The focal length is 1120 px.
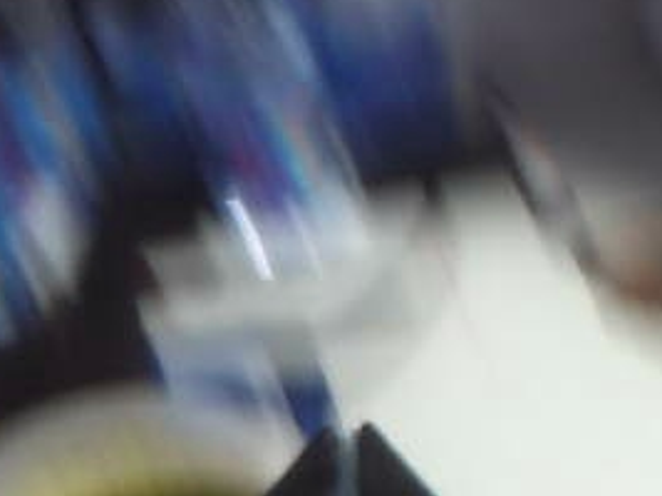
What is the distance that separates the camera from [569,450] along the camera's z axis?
0.41m

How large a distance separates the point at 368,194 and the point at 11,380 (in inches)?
9.22

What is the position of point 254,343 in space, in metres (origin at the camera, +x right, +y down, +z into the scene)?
(-0.034, 0.043, 0.507)

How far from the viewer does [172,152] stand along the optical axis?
0.56 metres

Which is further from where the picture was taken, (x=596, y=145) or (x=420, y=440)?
(x=596, y=145)

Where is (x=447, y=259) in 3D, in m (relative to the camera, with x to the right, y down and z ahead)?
(0.056, 0.005, 0.543)

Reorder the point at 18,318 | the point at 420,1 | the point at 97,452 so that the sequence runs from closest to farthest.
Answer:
the point at 97,452 < the point at 18,318 < the point at 420,1

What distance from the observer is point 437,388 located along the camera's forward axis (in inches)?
18.01

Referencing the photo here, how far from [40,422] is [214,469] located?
0.07m

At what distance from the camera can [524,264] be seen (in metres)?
0.53

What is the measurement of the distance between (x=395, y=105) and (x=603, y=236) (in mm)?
135

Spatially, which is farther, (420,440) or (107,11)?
(107,11)

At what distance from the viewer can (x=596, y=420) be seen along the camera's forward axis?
42.4 centimetres

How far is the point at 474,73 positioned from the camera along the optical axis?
2.264 feet

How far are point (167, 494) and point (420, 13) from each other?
31.9 centimetres

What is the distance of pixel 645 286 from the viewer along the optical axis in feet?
1.62

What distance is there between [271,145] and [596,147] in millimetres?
211

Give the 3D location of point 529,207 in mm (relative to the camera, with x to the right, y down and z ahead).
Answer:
(100, -21, 564)

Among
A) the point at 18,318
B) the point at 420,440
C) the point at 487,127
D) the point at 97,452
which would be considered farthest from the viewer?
the point at 487,127

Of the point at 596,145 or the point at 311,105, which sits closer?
the point at 311,105

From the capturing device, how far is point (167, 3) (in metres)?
0.52

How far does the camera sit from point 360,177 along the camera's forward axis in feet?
1.98

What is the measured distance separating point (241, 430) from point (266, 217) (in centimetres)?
16.9
